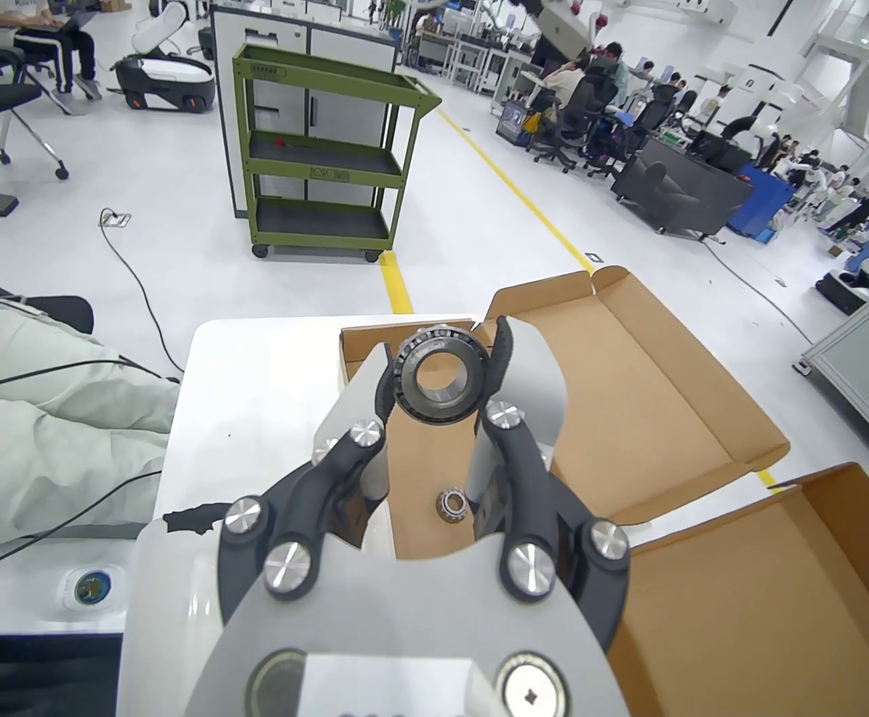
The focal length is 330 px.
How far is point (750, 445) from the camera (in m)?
0.354
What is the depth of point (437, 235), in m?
1.905
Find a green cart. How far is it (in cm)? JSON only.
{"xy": [279, 220], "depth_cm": 148.0}
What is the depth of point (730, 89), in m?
2.293
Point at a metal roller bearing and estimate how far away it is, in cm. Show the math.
Position in the image: (451, 404)
Endpoints: (432, 424), (446, 325)
Apparent span = sqrt((446 - 432)^2 + (424 - 325)^2) = 100 px
True span ≈ 3.9 cm
Distance = focal length * true span / apparent span = 330 * 3.9 / 100 = 12.9 cm
